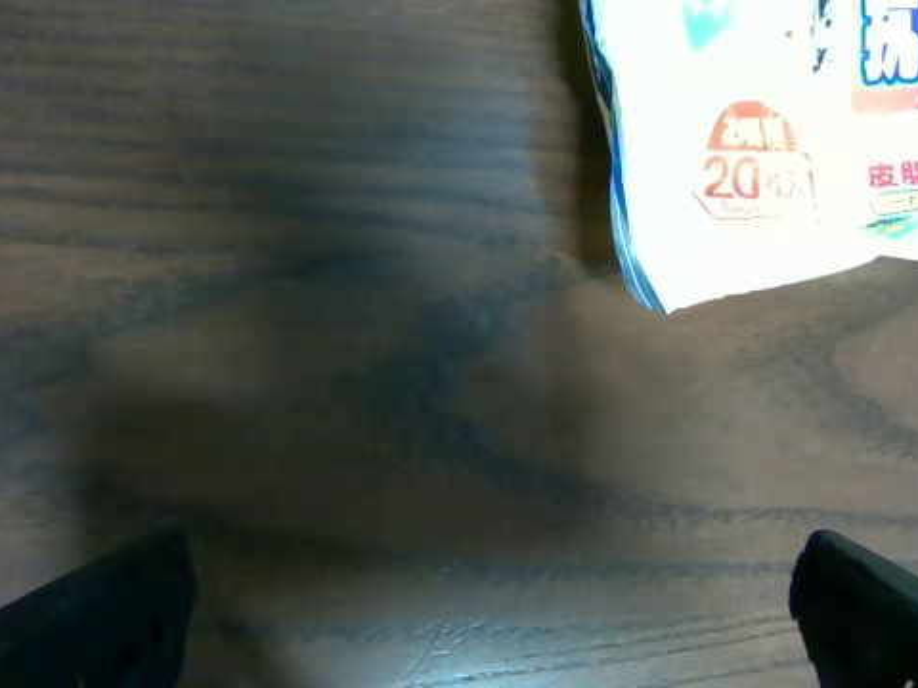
In the robot's wrist image, does the tool tip move up or down to aim at the packet at 842,132?
up
How much more forward travel do the fingers need to be level with the packet at 842,132, in inches? Leave out the unit.
3.6
Tell me if the packet at 842,132 is further right than the fingers. Yes or no?
yes
